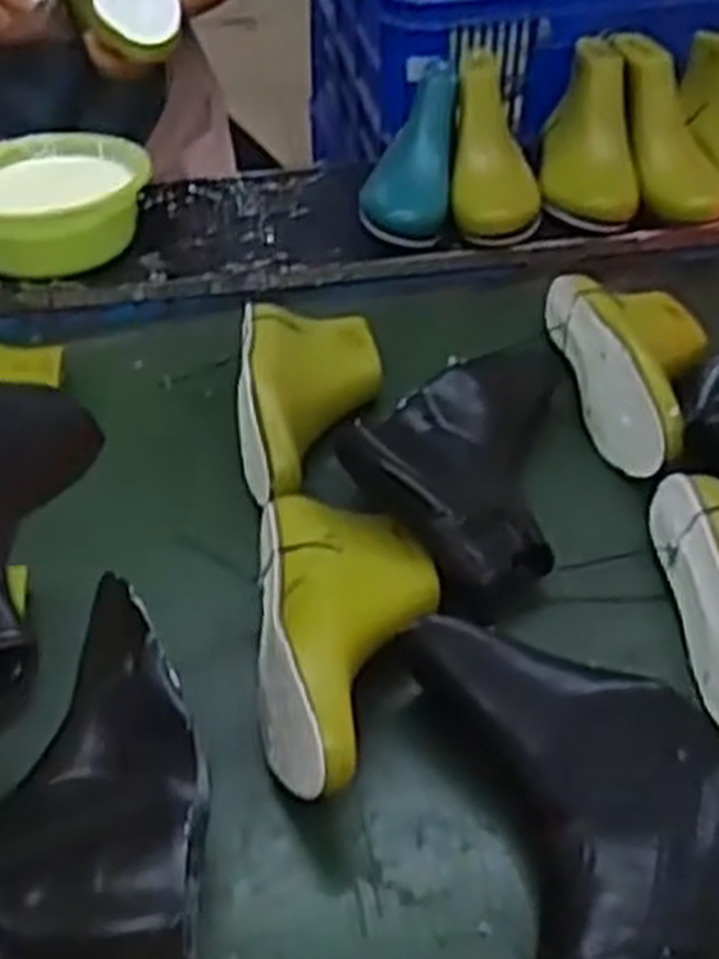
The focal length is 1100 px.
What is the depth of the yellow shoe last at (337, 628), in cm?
65.4
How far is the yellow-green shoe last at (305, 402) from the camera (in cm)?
82.9
